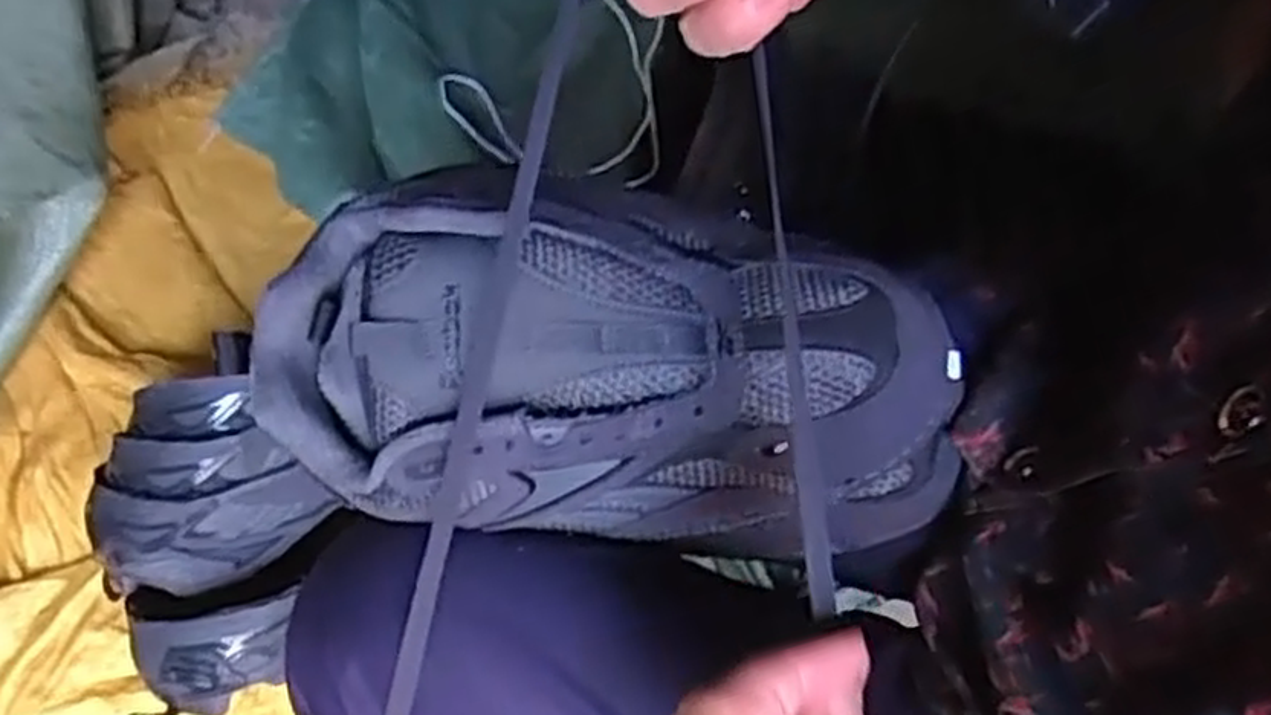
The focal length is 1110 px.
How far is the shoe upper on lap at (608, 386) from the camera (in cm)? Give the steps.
Endpoints: (252, 323), (963, 395)
Physical size ≈ 25.9 cm
Size in the image = √((963 - 252)² + (395 - 323)²) = 715 px
Depth = focal length × physical size / size in the image = 1110 × 25.9 / 715 = 40.2 cm
